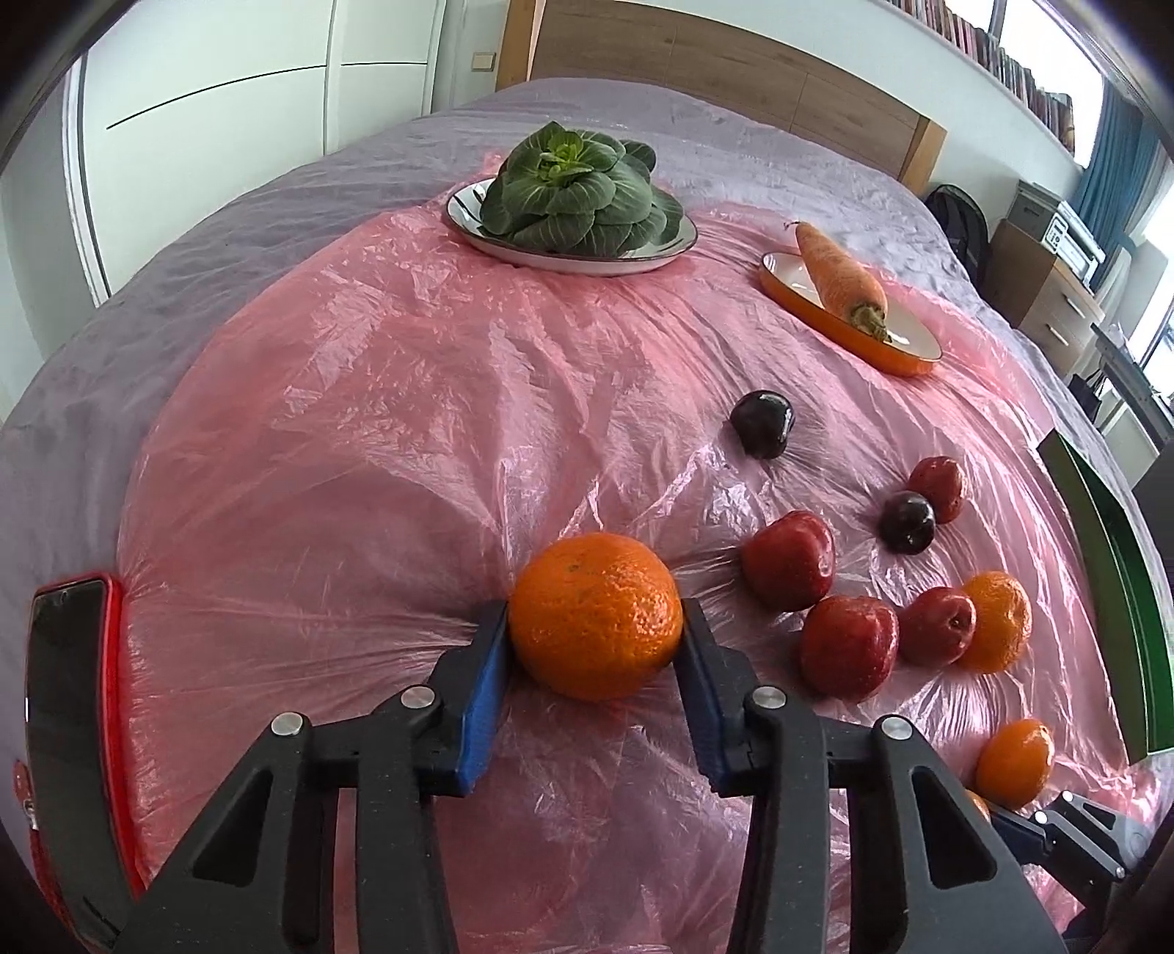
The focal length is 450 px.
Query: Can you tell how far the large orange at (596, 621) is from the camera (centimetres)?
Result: Roughly 9 centimeters.
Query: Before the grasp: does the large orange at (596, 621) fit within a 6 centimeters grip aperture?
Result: Yes.
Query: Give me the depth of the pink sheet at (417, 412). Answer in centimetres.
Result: Roughly 14 centimeters.
